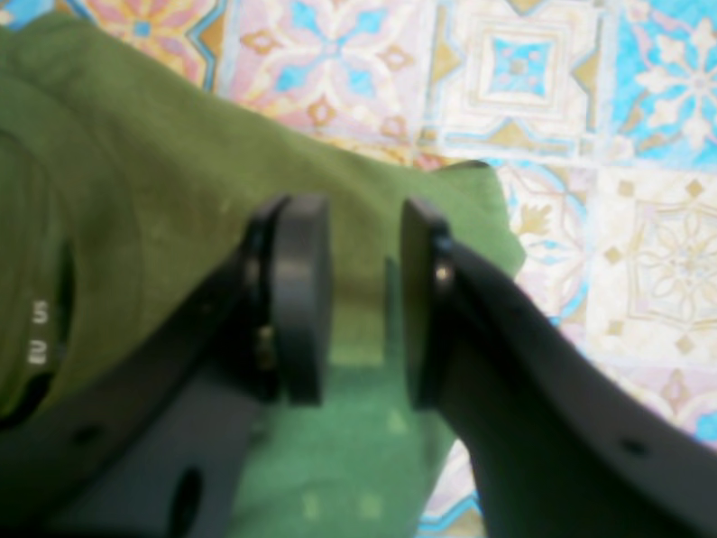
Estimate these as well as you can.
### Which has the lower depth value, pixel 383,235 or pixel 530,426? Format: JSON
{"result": "pixel 530,426"}

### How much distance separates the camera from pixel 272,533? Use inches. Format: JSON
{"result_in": 7.5}

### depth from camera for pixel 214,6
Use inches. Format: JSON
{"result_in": 9.0}

